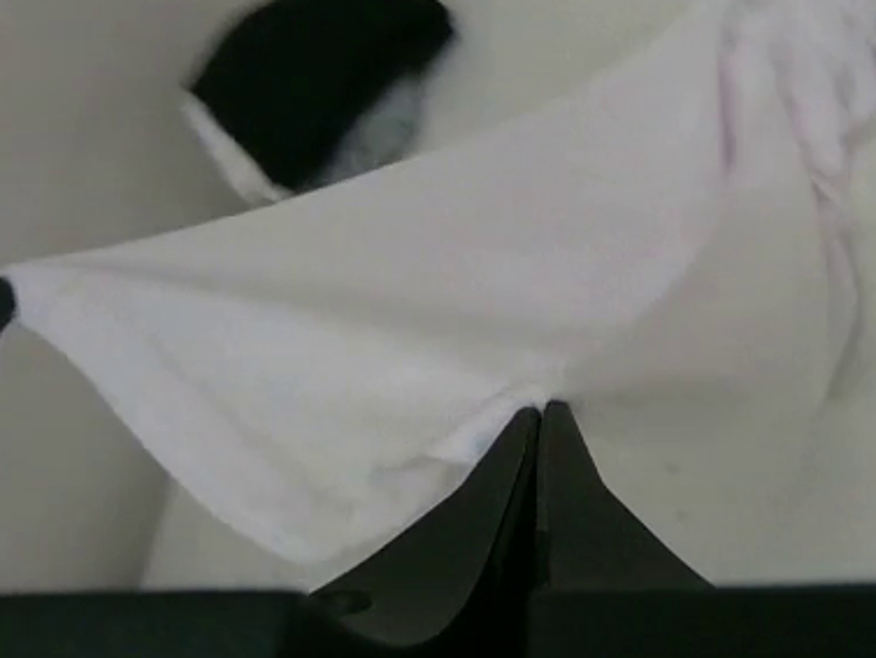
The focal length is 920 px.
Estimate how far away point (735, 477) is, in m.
0.439
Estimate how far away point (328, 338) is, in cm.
31.5
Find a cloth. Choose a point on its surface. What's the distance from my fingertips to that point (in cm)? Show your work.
Where the fingertips would meet: pixel (542, 427), depth: about 14.9 cm
Cloth: pixel (298, 103), depth: about 73.0 cm
Forward = object depth - fingertip depth = 73.0 - 14.9 = 58.1 cm
Right of the fingertips: about -21.5 cm
Down from the fingertips: about -18.3 cm
Straight-line distance = sqrt(forward^2 + right^2 + down^2) = sqrt(58.1^2 + (-21.5)^2 + (-18.3)^2) = 64.6 cm
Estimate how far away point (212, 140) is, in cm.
79.0
